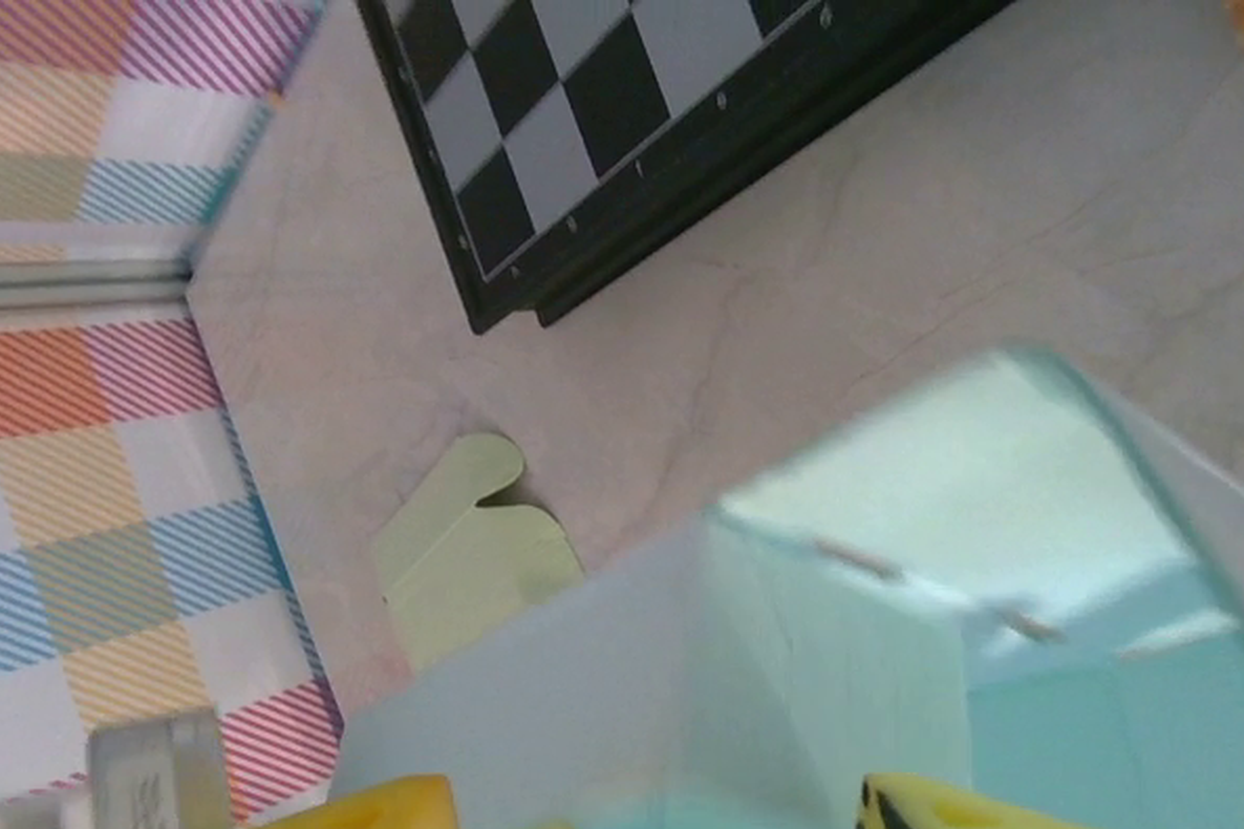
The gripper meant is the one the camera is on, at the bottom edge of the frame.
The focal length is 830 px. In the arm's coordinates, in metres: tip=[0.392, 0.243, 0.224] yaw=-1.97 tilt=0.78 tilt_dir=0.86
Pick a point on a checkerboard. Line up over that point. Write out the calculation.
Checkerboard: pixel (569, 120)
Where the gripper would land: (662, 811)
Offset right in the image ≈ -0.187 m
Offset up in the image ≈ 0.122 m
Image right, in the arm's axes = (cos(yaw), sin(yaw)) = (cos(-1.97), sin(-1.97)) = (-0.389, -0.921)
Image up, in the arm's axes = (-sin(yaw), cos(yaw)) = (0.921, -0.389)
Move = offset right × image right + offset up × image up = -0.187 × (-0.389, -0.921) + 0.122 × (0.921, -0.389) = (0.185, 0.125) m
New position = tip + move = (0.392, 0.243) + (0.185, 0.125) = (0.577, 0.368) m
Distance to move = √(0.185² + 0.125²) = 0.223 m
Already lined up (within 0.02 m)? 0.223 ≥ 0.02, so no
